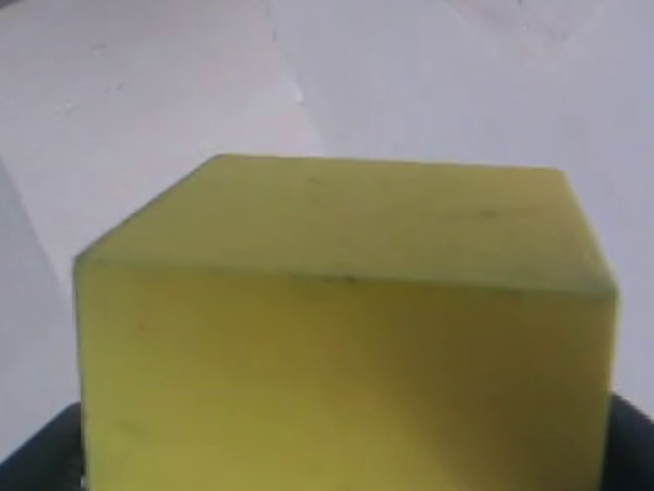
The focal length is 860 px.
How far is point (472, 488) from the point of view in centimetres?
9.7

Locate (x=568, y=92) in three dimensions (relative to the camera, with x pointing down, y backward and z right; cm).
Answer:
(-5.8, -32.7, 9.2)

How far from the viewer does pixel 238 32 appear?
23.3 cm

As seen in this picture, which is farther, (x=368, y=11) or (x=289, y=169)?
(x=368, y=11)

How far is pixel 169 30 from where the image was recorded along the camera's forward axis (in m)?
0.232

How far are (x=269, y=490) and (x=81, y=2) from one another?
0.170m

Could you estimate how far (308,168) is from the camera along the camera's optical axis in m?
0.148

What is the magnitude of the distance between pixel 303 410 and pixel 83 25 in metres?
0.166

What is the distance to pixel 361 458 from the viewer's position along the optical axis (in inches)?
3.83

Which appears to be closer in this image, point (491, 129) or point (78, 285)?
point (78, 285)

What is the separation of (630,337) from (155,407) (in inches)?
10.62

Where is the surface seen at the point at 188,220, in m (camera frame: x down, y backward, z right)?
(-0.003, -0.111, -0.018)

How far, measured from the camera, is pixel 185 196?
125 mm

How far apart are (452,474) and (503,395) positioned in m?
0.011

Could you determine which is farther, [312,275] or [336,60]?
[336,60]

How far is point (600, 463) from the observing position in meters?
0.095

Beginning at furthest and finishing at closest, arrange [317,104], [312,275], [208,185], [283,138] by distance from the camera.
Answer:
[317,104]
[283,138]
[208,185]
[312,275]

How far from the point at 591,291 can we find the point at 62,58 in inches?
7.04

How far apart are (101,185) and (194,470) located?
5.62 inches

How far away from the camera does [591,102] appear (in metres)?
0.329

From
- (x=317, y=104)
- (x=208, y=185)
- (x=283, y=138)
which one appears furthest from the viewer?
(x=317, y=104)

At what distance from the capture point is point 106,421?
10.0 cm

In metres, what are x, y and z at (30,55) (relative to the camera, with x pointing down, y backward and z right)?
(-0.050, -0.229, -0.078)
